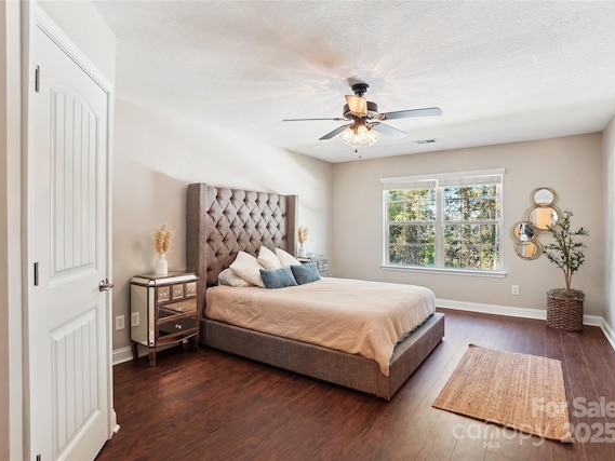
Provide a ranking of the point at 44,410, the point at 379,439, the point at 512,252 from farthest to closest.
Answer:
the point at 512,252 → the point at 379,439 → the point at 44,410

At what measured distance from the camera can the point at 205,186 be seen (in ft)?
12.6

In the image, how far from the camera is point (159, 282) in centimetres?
317

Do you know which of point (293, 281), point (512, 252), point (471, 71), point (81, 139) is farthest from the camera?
point (512, 252)

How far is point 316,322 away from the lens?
9.82 feet

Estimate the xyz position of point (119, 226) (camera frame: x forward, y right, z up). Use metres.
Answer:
(3.26, -1.79, 0.04)

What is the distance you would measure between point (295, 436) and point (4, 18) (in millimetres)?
2428

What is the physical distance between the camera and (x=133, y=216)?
339 cm

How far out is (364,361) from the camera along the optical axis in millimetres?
2678

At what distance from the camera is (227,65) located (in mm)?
2637

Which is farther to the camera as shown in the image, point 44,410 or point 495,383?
point 495,383

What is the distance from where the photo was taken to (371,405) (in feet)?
8.33

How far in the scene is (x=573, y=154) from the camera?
4.77m

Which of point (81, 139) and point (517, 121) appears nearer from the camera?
point (81, 139)

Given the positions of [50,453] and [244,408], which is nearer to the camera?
[50,453]

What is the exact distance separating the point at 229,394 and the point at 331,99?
273cm

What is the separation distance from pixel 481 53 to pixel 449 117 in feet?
4.87

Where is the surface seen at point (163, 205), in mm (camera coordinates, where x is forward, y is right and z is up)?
(3676, -1538, 265)

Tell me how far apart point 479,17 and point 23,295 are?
267 cm

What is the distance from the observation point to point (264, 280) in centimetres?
385

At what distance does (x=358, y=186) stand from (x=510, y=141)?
96.3 inches

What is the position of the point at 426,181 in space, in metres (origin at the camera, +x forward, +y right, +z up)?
(5.81, 1.96, 0.80)

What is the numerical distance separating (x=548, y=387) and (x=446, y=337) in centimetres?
130
